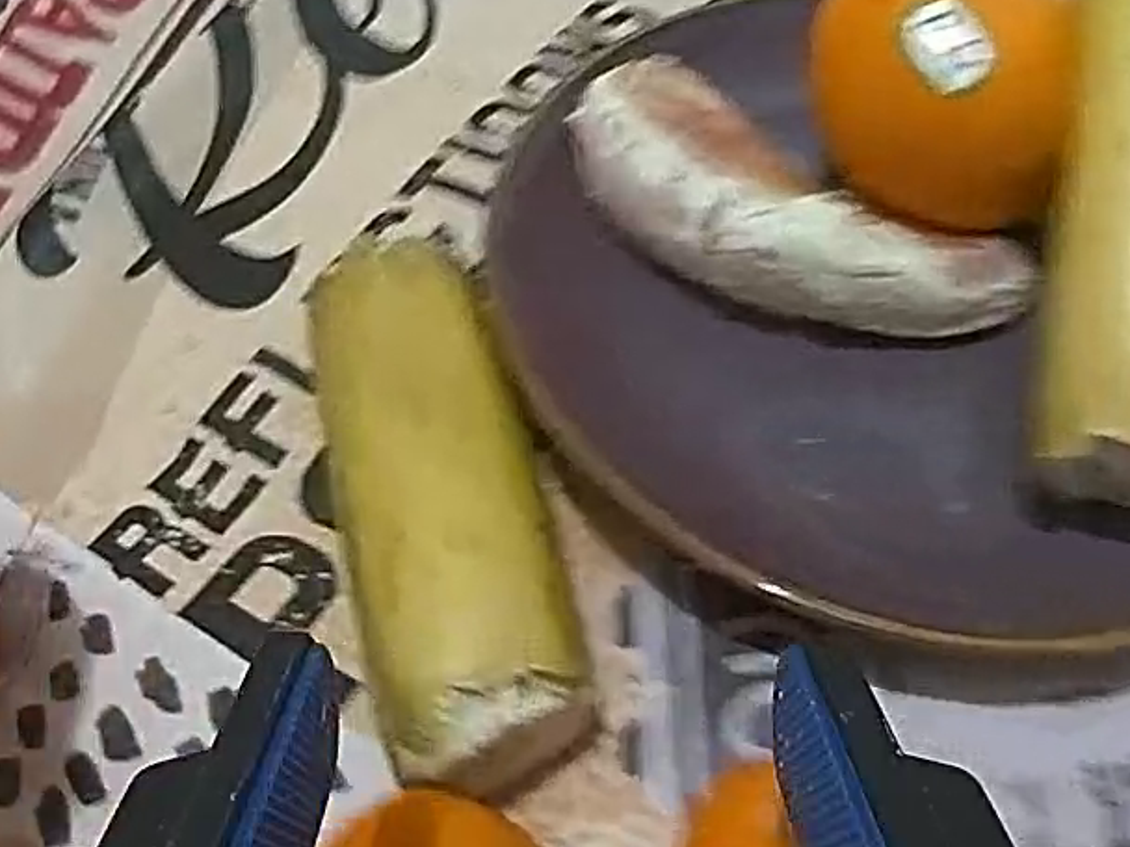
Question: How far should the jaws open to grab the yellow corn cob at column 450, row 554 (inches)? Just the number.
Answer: 1.4

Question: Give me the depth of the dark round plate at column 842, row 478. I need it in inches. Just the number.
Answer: 8.2

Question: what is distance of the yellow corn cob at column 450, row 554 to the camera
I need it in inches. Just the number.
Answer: 7.2

